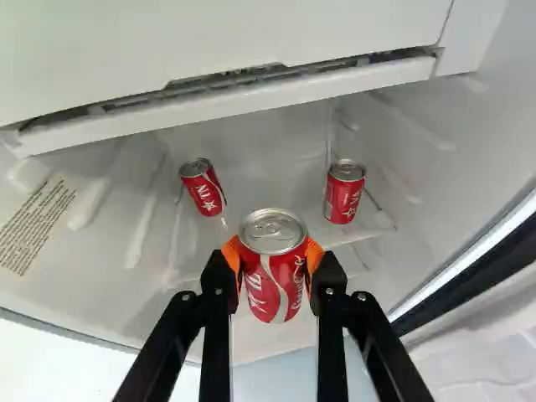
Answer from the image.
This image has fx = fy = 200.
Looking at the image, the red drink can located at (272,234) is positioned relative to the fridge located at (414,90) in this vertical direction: down.
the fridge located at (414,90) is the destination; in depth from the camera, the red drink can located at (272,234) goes farther
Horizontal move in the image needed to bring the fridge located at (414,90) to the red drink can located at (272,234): left.
